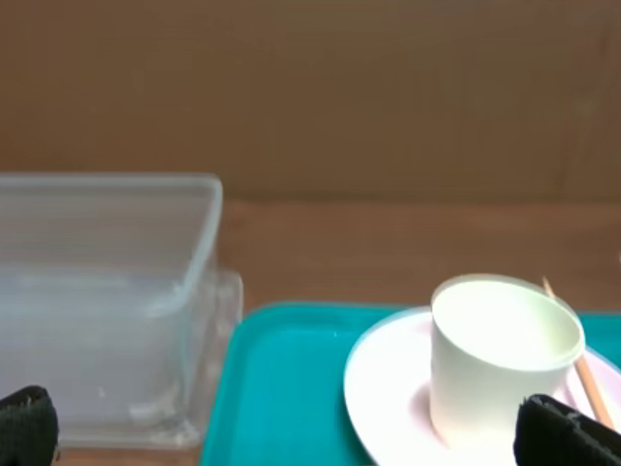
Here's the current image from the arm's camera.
**Question:** Judging from the image, how far is the cup at <510, 331> from the teal tray at <281, 441>?
**Answer:** about 151 millimetres

**Question:** how long the cup at <510, 331> is?
**Answer:** about 95 millimetres

